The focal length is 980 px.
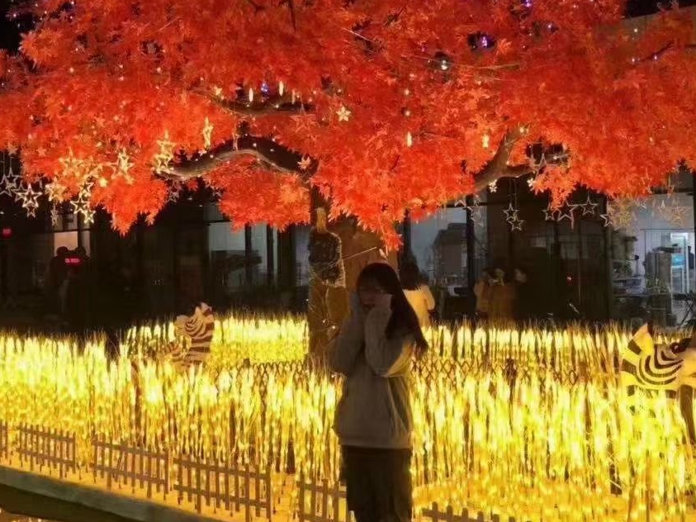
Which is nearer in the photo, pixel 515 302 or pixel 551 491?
pixel 551 491

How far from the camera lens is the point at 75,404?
837 centimetres

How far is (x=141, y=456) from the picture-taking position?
7121 mm

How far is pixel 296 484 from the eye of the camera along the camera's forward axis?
6.08 meters

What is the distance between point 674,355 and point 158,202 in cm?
710

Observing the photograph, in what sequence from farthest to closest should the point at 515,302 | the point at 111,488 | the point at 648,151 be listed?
the point at 515,302 > the point at 648,151 > the point at 111,488

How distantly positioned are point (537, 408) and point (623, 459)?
0.96 m

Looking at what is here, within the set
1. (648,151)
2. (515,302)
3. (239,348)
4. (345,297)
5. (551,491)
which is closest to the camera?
(551,491)

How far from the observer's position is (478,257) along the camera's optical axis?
2062 centimetres

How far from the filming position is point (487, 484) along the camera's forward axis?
5.85 meters

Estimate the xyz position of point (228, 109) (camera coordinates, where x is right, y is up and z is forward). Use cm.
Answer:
(-120, 153, 1002)

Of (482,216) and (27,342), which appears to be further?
(482,216)

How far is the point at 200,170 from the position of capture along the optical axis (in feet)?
36.9

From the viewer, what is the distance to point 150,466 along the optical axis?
7.04 m

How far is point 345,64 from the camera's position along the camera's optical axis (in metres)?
8.64

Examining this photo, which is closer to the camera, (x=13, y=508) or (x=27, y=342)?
(x=13, y=508)

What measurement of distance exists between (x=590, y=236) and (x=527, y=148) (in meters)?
6.77

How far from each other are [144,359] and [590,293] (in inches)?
418

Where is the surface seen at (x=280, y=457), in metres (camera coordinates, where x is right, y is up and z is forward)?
(-0.47, -1.38, 6.96)

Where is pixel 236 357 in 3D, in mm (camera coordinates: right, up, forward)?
(-1654, -1433, 14791)

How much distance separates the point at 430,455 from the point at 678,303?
13.0m

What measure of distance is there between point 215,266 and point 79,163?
54.8ft

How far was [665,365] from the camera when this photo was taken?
6164mm
